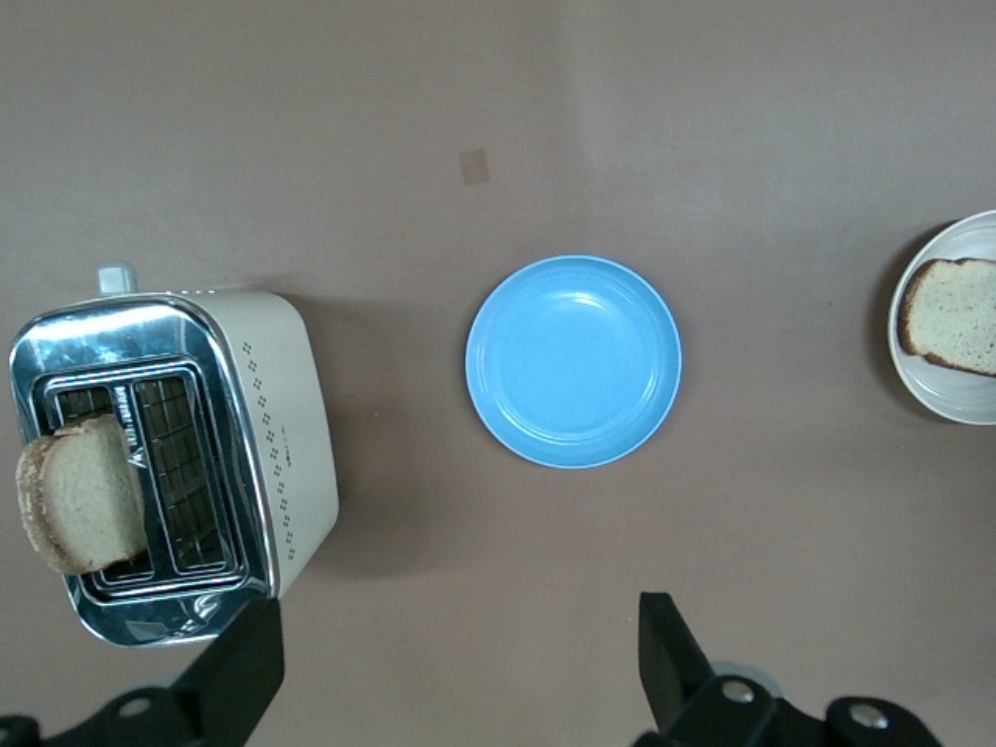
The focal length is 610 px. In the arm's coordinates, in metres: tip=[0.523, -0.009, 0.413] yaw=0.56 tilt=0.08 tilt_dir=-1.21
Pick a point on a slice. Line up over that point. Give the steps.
Slice: at (78, 481)
Where the gripper would land: (499, 371)
Gap right in the picture ≈ -0.270 m
Gap up in the picture ≈ -0.037 m
Picture right, in the arm's axes = (cos(yaw), sin(yaw)) = (cos(0.56), sin(0.56)) = (0.847, 0.531)
Picture up, in the arm's axes = (-sin(yaw), cos(yaw)) = (-0.531, 0.847)
Move = gap right × picture right + gap up × picture up = -0.270 × (0.847, 0.531) + (-0.037) × (-0.531, 0.847) = (-0.209, -0.175) m
New position = tip + move = (0.523, -0.009) + (-0.209, -0.175) = (0.314, -0.184) m
Distance to move = √((-0.209)² + (-0.175)²) = 0.273 m
Lined up already (within 0.02 m)? 0.273 ≥ 0.02, so no
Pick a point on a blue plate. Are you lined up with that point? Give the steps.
Blue plate: at (571, 346)
Where the gripper would land: (499, 371)
Gap right in the picture ≈ 0.069 m
Gap up in the picture ≈ 0.023 m
Picture right, in the arm's axes = (cos(yaw), sin(yaw)) = (cos(0.56), sin(0.56)) = (0.847, 0.531)
Picture up, in the arm's axes = (-sin(yaw), cos(yaw)) = (-0.531, 0.847)
Move = gap right × picture right + gap up × picture up = 0.069 × (0.847, 0.531) + 0.023 × (-0.531, 0.847) = (0.046, 0.056) m
New position = tip + move = (0.523, -0.009) + (0.046, 0.056) = (0.569, 0.047) m
Distance to move = √(0.046² + 0.056²) = 0.072 m
Lined up (within 0.02 m)? 0.072 ≥ 0.02, so no
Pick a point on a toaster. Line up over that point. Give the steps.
Toaster: at (206, 374)
Where the gripper would land: (499, 371)
Gap right in the picture ≈ -0.191 m
Gap up in the picture ≈ 0.029 m
Picture right, in the arm's axes = (cos(yaw), sin(yaw)) = (cos(0.56), sin(0.56)) = (0.847, 0.531)
Picture up, in the arm's axes = (-sin(yaw), cos(yaw)) = (-0.531, 0.847)
Move = gap right × picture right + gap up × picture up = -0.191 × (0.847, 0.531) + 0.029 × (-0.531, 0.847) = (-0.177, -0.077) m
New position = tip + move = (0.523, -0.009) + (-0.177, -0.077) = (0.346, -0.086) m
Distance to move = √((-0.177)² + (-0.077)²) = 0.193 m
Lined up already (within 0.02 m)? 0.193 ≥ 0.02, so no
